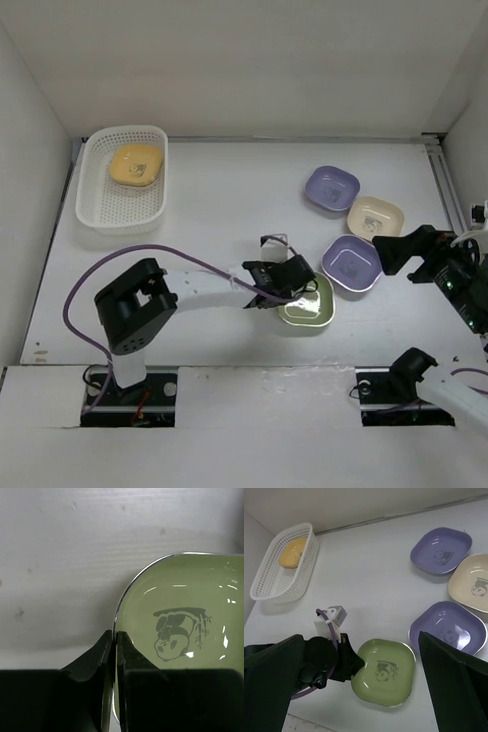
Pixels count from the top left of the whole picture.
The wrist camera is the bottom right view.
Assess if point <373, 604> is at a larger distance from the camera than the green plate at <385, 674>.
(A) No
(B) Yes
B
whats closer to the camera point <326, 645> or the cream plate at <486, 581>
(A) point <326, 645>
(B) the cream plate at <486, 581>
A
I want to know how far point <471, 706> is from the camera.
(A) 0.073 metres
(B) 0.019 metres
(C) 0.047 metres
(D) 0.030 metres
A
